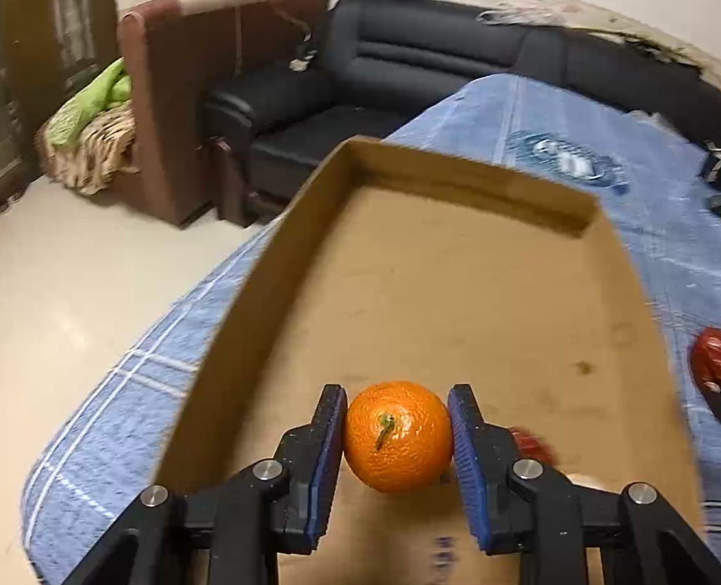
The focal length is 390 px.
Is it the case that the point at (356,430) lies farther from the camera than the cardboard box seen at (466,190)?
no
What's the distance to the orange seen at (398,436) from the camera position (m)? Use a full sentence.
Along the camera's viewing axis, the orange seen at (398,436) is 0.104 meters out.
Let me know the depth of the point at (628,307). (in m) Use a full sentence.
The point at (628,307) appears at a camera distance of 0.195 meters.
Work out how far the cardboard box seen at (466,190) is from the point at (272,128). (in m) Use a full sentence.
The 3D distance between the cardboard box seen at (466,190) and the point at (272,128) comes to 1.120 meters.
Let me check the distance from the point at (356,430) to the orange seen at (398,436). (in m) Use a full sentence.
The real-world distance between the point at (356,430) and the orange seen at (398,436) is approximately 0.013 meters.
Which sits closer to the camera, the point at (272,128) or the point at (83,190), in this frame? Use a full sentence.
Of the point at (83,190) and the point at (272,128), the one nearer the lens is the point at (272,128).
What's the range from the camera to the point at (155,260) (m)? Answer in a sentence.
The distance from the camera to the point at (155,260) comes out to 1.394 meters.
